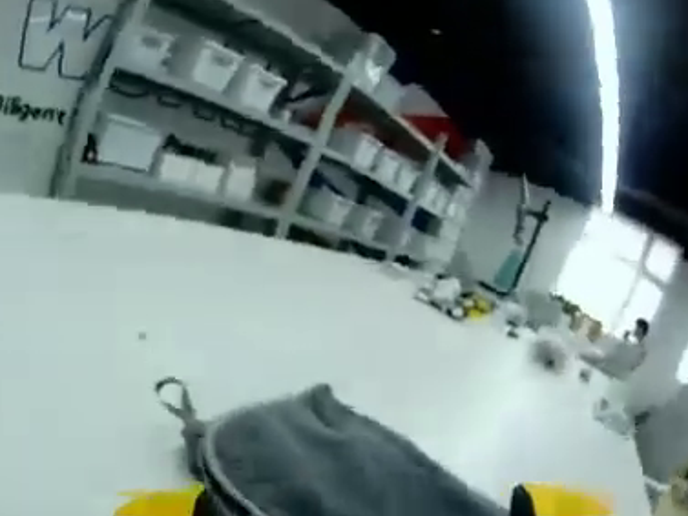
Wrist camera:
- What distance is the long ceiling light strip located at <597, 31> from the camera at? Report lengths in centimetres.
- 163.9 centimetres
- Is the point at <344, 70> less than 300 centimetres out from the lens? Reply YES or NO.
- YES
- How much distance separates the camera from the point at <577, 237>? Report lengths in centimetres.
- 534.7 centimetres
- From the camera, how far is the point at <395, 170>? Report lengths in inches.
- 135.9 inches
